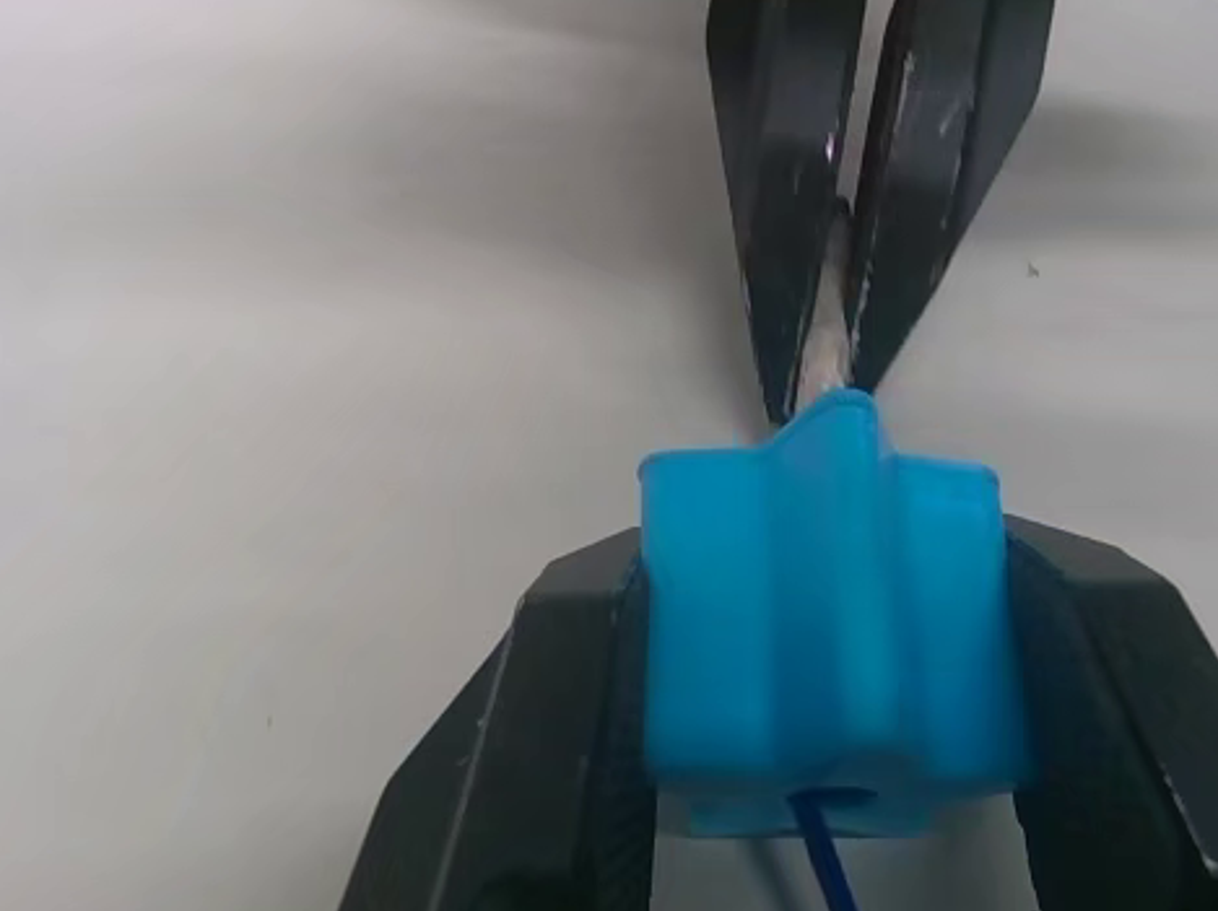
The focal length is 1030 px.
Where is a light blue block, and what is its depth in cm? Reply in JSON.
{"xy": [832, 665], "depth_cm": 7.7}
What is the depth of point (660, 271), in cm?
13.2
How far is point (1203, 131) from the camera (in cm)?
15.7
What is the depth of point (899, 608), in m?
0.080
